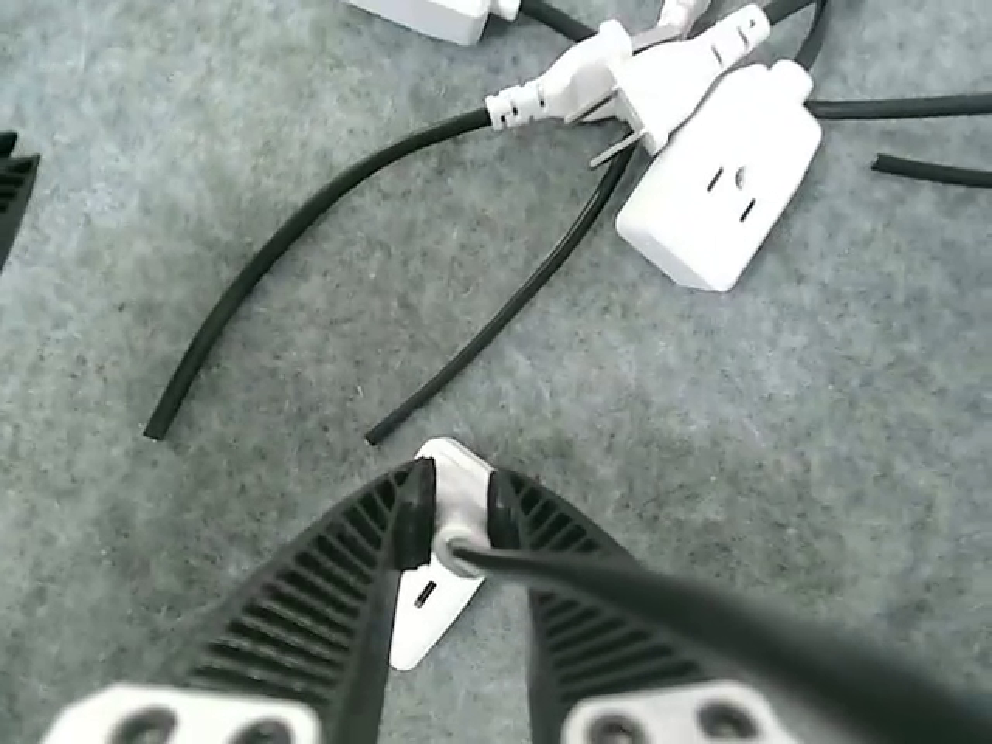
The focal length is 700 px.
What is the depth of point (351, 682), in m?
0.08
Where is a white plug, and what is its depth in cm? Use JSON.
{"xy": [710, 197], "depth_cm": 17.4}
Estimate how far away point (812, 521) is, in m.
0.18
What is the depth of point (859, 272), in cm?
19.0
